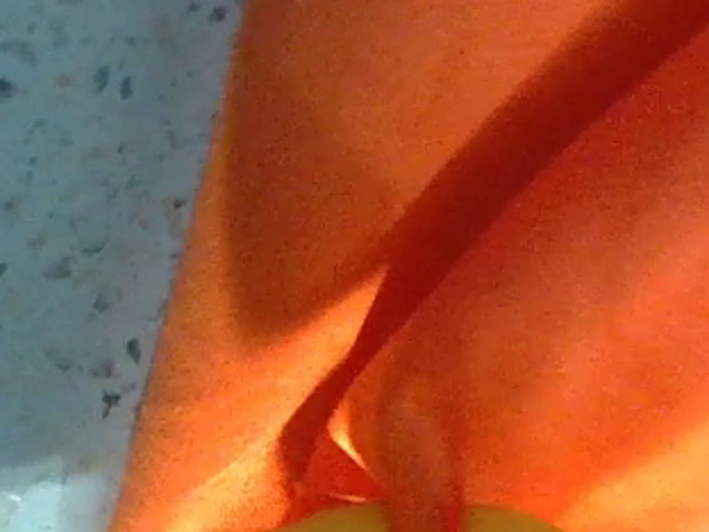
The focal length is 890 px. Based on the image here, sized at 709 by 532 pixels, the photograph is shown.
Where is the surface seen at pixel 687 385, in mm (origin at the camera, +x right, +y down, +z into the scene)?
(38, 14, 99)

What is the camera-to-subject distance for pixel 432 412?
0.097 meters

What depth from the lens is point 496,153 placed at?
90 mm

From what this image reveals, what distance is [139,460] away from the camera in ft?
0.339

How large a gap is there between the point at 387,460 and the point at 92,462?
0.115 ft

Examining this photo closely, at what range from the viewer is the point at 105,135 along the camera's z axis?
0.090 metres

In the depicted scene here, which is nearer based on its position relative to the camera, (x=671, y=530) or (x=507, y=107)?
(x=507, y=107)

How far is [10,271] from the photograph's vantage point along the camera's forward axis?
0.094 metres

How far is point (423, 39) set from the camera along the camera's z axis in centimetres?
8.2

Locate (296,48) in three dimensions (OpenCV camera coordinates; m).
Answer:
(-0.005, -0.021, 0.084)

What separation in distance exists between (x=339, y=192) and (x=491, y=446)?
0.112ft

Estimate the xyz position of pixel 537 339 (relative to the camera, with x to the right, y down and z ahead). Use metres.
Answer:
(0.020, 0.008, 0.095)

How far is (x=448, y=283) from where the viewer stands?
0.311ft

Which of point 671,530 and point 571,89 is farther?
point 671,530

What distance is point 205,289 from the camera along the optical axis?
94 mm

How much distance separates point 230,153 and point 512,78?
2.9cm

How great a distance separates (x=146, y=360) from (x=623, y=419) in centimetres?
5.5

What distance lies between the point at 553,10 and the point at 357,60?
2.0 cm

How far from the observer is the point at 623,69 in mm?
88
